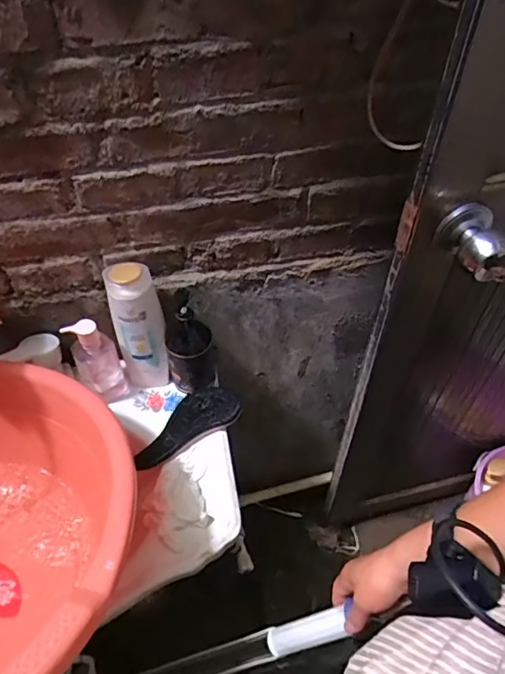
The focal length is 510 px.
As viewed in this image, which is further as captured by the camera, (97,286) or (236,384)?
(236,384)

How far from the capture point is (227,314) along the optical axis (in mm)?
827

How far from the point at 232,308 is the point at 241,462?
56.6cm

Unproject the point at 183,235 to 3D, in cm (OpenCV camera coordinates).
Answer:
(-9.5, -14.2, 70.4)

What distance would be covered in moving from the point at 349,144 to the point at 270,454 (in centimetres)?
83.0

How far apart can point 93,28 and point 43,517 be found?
60.5 centimetres

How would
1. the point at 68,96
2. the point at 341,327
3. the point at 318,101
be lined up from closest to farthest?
the point at 68,96 → the point at 318,101 → the point at 341,327

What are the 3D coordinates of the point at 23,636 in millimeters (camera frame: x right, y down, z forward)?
(-266, 347, 588)

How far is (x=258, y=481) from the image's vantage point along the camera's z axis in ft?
4.281

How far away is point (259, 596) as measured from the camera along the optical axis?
4.083 feet

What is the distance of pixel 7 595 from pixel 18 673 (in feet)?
0.899

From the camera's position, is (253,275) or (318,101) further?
(253,275)

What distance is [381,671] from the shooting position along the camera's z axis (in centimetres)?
37.8

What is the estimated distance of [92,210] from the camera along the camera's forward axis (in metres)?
0.644

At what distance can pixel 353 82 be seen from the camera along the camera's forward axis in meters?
0.580

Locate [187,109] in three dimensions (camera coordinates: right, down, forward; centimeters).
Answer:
(-7.2, -25.4, 56.5)

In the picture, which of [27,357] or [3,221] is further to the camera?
[27,357]

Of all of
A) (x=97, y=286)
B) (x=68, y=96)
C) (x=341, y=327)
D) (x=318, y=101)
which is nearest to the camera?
(x=68, y=96)

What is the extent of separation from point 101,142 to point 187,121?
0.100m

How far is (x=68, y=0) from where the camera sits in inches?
18.46

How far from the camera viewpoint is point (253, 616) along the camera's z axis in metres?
1.209

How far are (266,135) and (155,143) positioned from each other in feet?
0.440

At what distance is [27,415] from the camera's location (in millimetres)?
699
